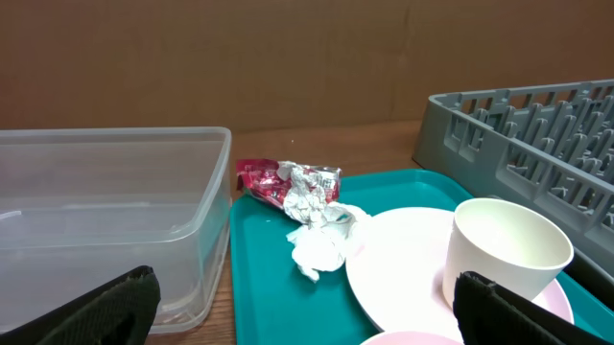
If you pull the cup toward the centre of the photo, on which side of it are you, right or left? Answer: left
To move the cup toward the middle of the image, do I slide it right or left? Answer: left
